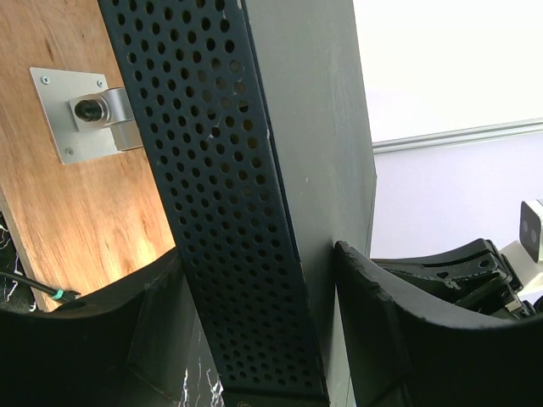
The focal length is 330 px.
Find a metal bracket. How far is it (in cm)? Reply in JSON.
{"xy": [83, 137], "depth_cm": 38.1}
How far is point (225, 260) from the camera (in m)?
0.107
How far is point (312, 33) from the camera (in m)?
0.149
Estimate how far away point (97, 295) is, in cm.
8.3
